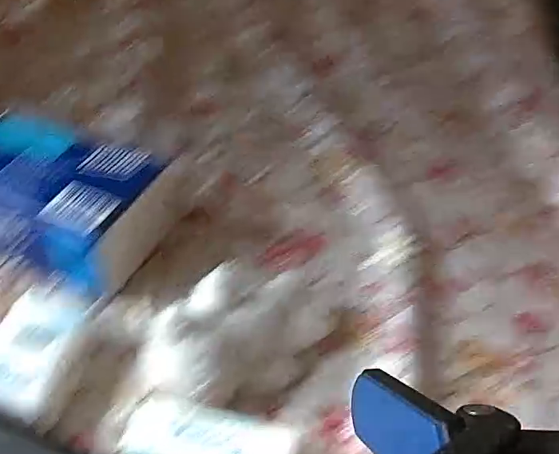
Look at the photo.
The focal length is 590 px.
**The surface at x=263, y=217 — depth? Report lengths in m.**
approximately 0.448 m

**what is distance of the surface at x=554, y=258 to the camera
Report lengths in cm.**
approximately 43.8 cm

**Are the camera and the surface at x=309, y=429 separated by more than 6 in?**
yes

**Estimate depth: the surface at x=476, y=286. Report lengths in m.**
approximately 0.395 m

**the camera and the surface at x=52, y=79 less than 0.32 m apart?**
no

